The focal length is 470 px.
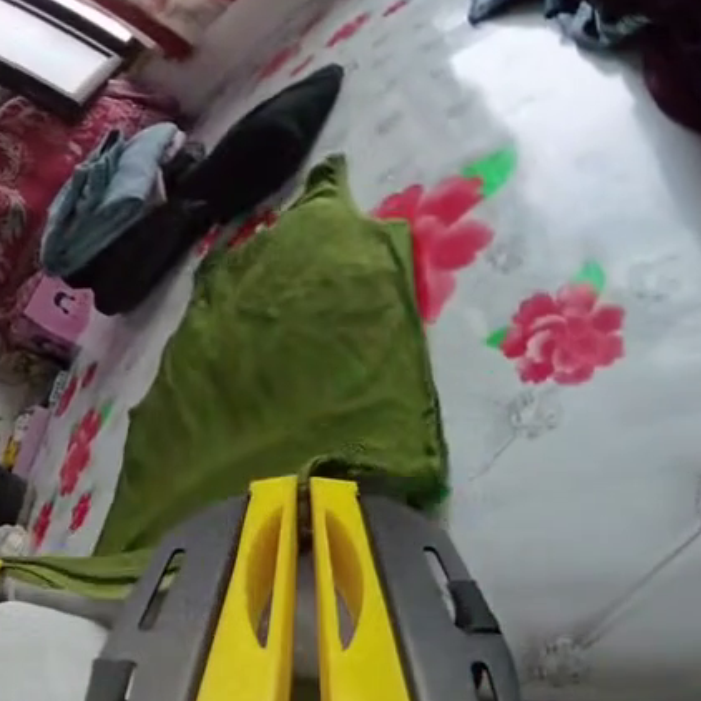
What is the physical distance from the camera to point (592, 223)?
429 millimetres

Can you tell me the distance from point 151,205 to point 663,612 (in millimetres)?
1254

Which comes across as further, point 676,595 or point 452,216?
point 452,216

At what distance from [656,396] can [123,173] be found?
4.073 feet

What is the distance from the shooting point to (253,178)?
3.335 ft

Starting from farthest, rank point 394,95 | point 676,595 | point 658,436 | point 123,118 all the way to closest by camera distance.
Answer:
point 123,118
point 394,95
point 658,436
point 676,595

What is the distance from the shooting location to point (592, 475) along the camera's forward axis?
0.304 metres

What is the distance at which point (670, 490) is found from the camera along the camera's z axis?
26.5 cm

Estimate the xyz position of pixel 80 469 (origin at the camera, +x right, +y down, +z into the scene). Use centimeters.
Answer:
(-67.7, 26.8, 101.7)

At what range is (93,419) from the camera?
3.682 feet

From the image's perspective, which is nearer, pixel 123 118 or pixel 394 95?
pixel 394 95

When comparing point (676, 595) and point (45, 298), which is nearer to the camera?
point (676, 595)

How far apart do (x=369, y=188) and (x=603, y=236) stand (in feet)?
1.344

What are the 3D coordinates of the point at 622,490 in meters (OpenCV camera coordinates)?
(0.189, 0.082, 0.285)

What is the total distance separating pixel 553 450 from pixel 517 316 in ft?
0.457

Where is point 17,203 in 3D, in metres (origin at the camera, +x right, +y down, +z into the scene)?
(-1.328, -0.712, 1.645)

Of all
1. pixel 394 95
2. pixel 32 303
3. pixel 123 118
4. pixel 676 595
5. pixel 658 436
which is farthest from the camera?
pixel 123 118

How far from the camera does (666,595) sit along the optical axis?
23.0 cm

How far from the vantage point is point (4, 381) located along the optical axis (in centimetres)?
187.5

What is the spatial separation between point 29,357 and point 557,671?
7.280 ft

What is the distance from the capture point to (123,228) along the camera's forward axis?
3.681ft

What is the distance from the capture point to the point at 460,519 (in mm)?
346

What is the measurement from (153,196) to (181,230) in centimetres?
12.3
